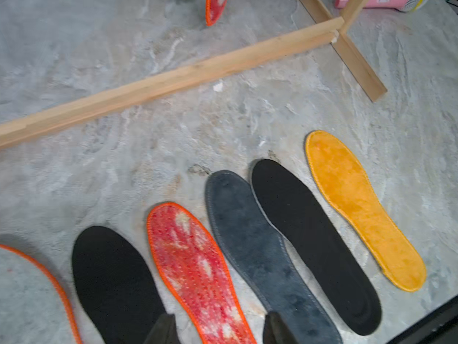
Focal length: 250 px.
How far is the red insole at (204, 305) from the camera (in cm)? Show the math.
Real size ≈ 5.8 cm
Opposite edges: (188, 314), (233, 290)
Size in the image = √((233 - 188)² + (314 - 290)²) = 51 px
Distance = focal length · real size / size in the image = 250 · 5.8 / 51 = 28.4 cm
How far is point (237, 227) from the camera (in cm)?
31.7
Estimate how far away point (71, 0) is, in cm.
41.8
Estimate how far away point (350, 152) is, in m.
0.375
